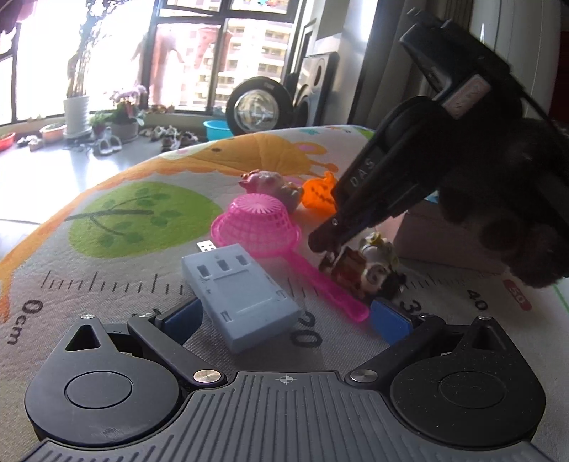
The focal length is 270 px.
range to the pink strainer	0.215 meters
